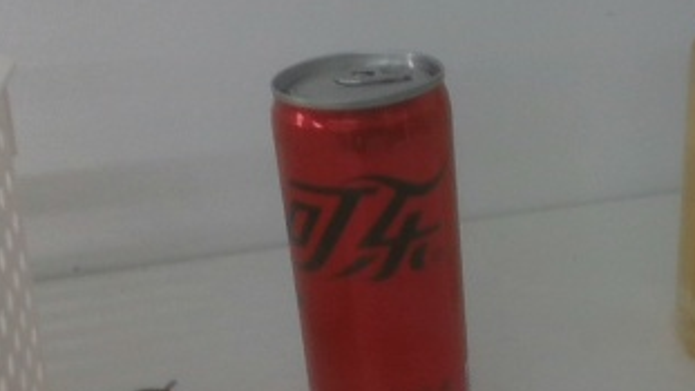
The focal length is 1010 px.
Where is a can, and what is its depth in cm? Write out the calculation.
Position in the image: (372, 269)
Opposite edges: (296, 280), (461, 270)
Span in pixels = √((461 - 296)² + (280 - 270)²) = 165 px
Physical span ≈ 5.3 cm
Depth = focal length · physical span / span in pixels = 1010 · 5.3 / 165 = 32.4 cm
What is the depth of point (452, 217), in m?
0.320
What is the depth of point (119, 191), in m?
0.507
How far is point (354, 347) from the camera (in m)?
0.319
